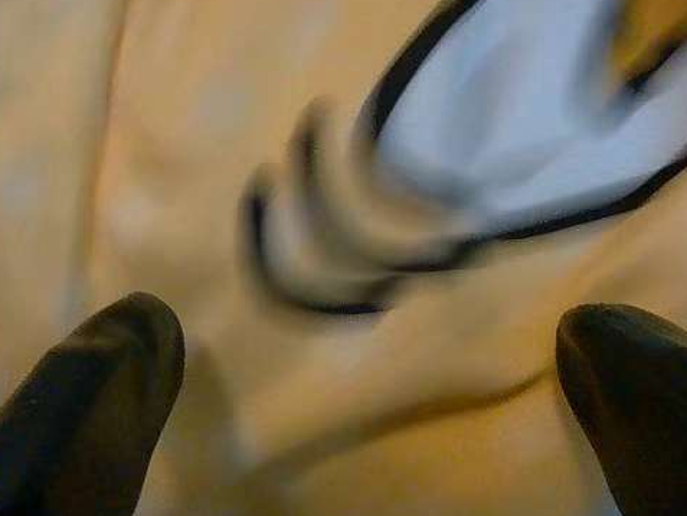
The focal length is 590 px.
the point at (151,82) camera depth = 11.1cm
depth of the point at (264,474) = 11.1cm
measured distance the point at (664,22) to the point at (533,159) = 3.4cm
the point at (264,474)–the point at (39,94) distance = 8.5cm
